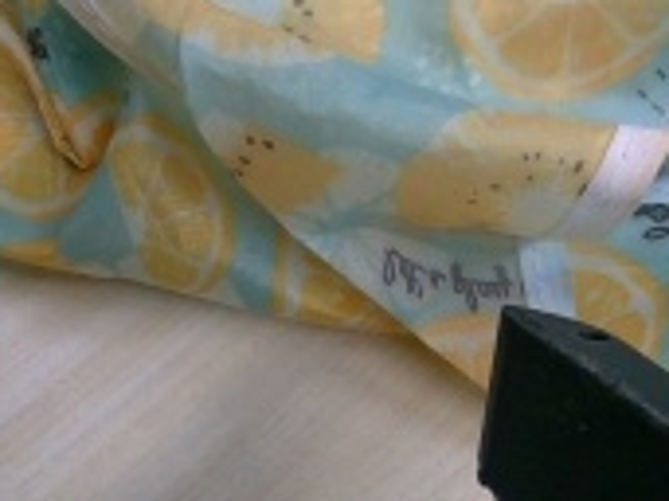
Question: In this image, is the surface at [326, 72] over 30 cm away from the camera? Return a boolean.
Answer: false

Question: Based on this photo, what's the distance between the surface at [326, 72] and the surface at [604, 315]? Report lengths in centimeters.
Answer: roughly 6.9 cm

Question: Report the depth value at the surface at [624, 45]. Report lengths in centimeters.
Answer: roughly 15.3 cm

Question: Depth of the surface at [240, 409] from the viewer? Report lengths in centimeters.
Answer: roughly 15.6 cm

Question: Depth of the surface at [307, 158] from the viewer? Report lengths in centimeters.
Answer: roughly 13.8 cm

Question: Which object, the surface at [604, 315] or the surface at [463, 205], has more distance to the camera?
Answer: the surface at [604, 315]

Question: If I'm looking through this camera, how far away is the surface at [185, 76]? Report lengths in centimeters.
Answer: roughly 13.2 cm

